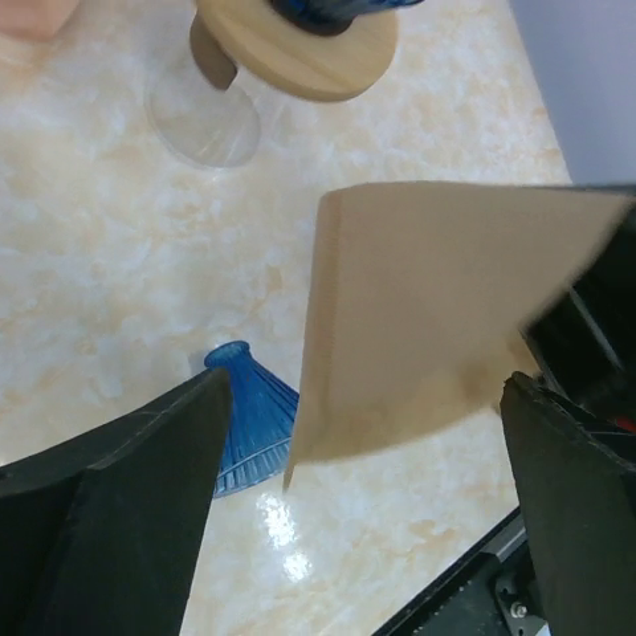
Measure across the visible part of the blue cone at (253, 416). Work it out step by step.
Real span ≈ 9.3 cm
Edge pixels: (248, 345), (259, 481)
Span in pixels = √((259 - 248)² + (481 - 345)²) = 136 px
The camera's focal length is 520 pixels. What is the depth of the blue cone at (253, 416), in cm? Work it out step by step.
Distance = focal length · real span / span in pixels = 520 · 9.3 / 136 = 35.6 cm
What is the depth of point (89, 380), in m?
0.311
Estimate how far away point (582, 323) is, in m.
0.150
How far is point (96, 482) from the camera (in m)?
0.078
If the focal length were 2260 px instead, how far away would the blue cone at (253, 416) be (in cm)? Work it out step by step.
Distance = focal length · real span / span in pixels = 2260 · 9.3 / 136 = 154.5 cm
